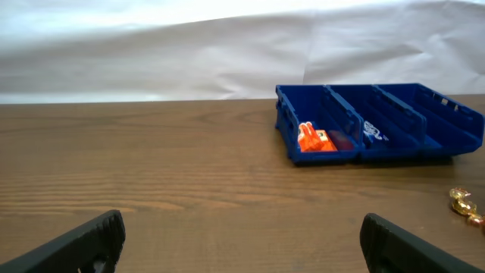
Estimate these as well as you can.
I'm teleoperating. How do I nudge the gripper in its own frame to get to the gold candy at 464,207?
Right 0.276 m; down 0.143 m; forward 0.183 m.
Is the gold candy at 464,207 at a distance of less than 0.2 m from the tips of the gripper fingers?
Nope.
